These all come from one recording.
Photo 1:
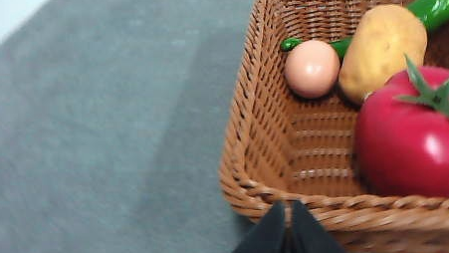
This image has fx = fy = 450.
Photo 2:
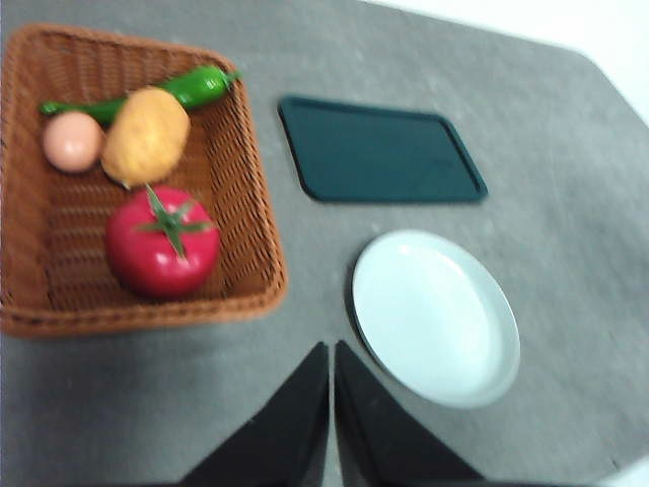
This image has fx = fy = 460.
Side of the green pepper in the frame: left.
